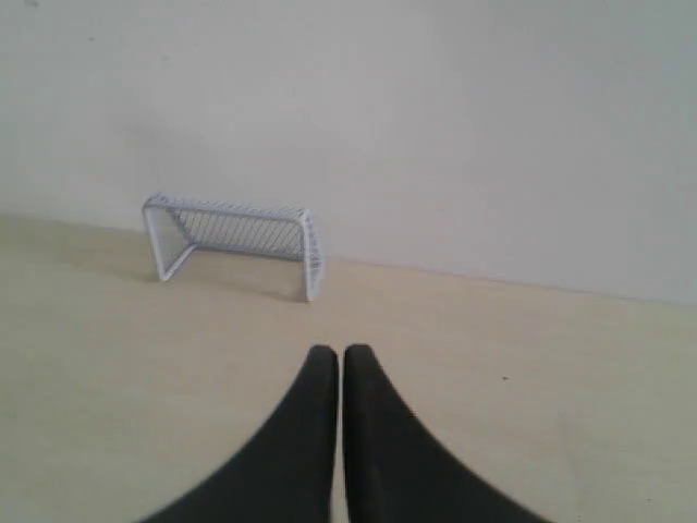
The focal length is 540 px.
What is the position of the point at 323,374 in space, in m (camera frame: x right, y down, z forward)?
(-0.004, 0.025, 0.100)

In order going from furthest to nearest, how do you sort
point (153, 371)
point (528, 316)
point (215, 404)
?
point (528, 316), point (153, 371), point (215, 404)

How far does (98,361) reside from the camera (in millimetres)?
581

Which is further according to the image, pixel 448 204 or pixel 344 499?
pixel 448 204

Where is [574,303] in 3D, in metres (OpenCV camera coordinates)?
(0.283, 0.081, 0.671)

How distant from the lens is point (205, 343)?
0.605 meters

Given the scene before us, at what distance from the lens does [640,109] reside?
0.546 m

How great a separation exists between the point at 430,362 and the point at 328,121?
0.295 metres

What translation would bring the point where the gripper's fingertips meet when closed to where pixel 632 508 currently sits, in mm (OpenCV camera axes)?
(237, 191, 328)

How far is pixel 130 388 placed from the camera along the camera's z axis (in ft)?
1.802

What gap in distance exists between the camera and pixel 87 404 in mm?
531

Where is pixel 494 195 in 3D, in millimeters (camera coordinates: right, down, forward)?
(175, -51, 634)

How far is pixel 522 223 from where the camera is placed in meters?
0.649

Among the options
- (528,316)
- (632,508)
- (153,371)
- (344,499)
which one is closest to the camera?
(344,499)

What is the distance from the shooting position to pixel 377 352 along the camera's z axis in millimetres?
595

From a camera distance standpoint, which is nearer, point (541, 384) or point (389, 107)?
point (541, 384)

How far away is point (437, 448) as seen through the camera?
77 millimetres

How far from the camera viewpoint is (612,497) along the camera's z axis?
45.6 centimetres

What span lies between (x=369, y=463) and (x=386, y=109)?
558mm

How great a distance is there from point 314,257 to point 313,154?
12.9 cm

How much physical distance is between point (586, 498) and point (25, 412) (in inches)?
20.37

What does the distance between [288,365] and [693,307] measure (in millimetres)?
500

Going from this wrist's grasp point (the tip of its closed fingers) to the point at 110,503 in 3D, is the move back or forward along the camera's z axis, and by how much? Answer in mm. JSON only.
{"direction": "forward", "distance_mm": 326}

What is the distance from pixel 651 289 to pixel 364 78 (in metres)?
0.433

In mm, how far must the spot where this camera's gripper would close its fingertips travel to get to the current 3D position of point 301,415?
36

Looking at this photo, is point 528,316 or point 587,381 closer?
point 587,381

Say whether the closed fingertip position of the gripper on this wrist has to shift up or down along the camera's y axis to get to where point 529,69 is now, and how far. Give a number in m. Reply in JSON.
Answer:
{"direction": "up", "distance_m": 0.203}
